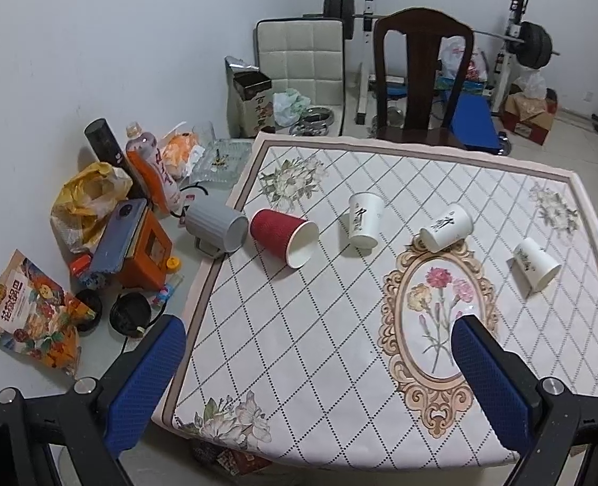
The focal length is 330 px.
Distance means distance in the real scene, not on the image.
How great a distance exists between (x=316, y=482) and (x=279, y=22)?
1.809 metres

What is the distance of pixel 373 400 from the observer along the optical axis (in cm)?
43.3

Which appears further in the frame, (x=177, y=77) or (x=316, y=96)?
(x=316, y=96)

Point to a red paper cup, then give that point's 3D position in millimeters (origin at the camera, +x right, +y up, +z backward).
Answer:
(283, 236), at (-24, 10, -527)

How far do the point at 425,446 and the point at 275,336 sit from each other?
29.3 centimetres

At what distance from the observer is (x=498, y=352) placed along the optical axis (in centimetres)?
8.7

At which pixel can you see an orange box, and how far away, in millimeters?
(145,250), 525 millimeters

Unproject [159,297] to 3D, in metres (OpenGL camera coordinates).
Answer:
(-0.261, -0.104, -0.560)

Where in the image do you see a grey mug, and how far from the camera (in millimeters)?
(215, 229), 561 millimeters

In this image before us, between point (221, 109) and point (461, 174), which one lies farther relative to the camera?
point (221, 109)

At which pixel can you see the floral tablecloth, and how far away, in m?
[314, 339], 0.499 m

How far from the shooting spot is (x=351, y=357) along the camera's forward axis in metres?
0.476

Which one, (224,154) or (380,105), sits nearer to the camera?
(224,154)

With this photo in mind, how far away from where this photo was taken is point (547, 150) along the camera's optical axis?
1.730 meters

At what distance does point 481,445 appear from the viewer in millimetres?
361

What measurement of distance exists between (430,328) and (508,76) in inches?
84.90

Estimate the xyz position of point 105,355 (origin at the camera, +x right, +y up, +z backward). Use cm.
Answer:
(-36.3, -21.5, -50.3)

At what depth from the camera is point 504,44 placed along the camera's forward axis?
61.98 inches

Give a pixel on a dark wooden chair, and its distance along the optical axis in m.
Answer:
[422, 75], 1.106 m

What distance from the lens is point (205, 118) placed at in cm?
101.7

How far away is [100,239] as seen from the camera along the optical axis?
502 mm

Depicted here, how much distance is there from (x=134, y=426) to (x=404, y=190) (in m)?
0.666
